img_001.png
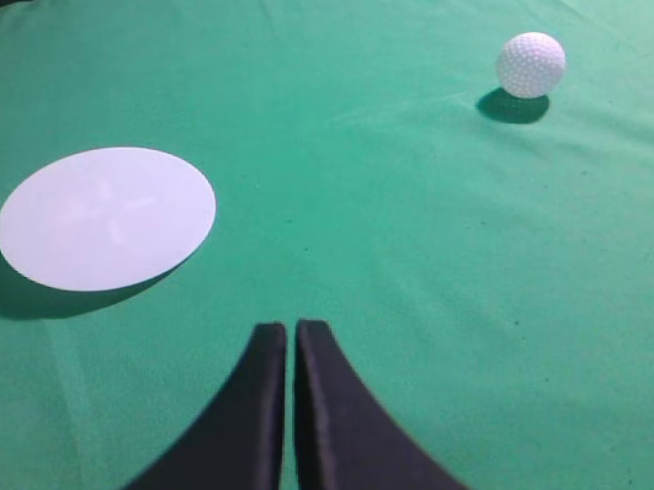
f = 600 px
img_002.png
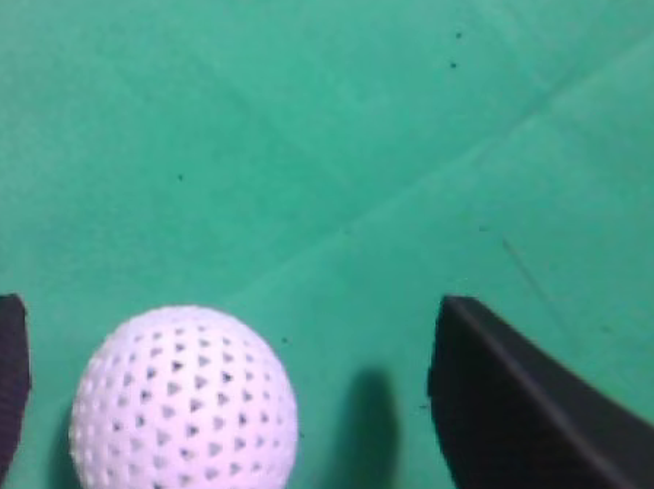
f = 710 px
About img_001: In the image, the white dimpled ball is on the right.
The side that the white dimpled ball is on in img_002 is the left.
